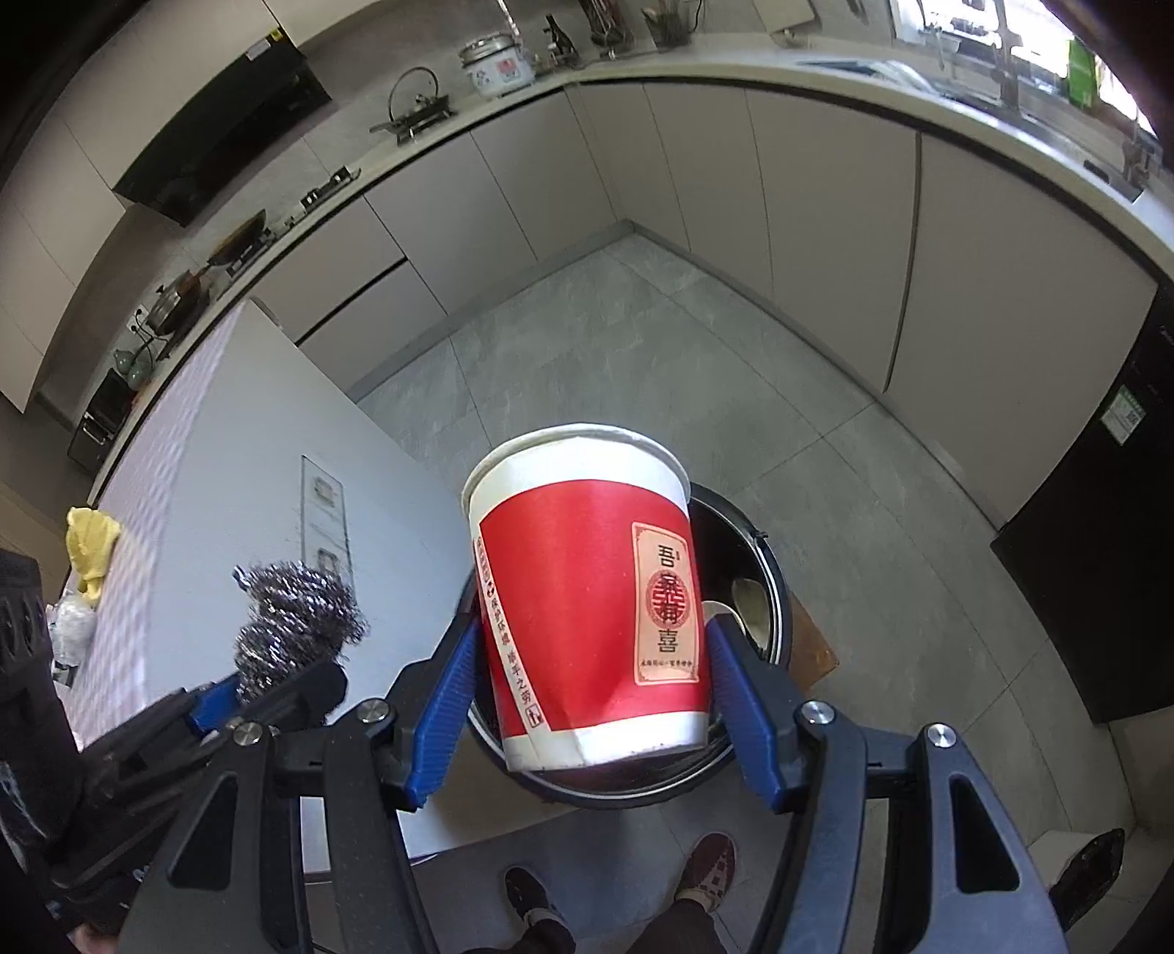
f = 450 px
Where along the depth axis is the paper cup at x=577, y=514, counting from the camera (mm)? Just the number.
105

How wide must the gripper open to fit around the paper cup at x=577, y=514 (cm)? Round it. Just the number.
5

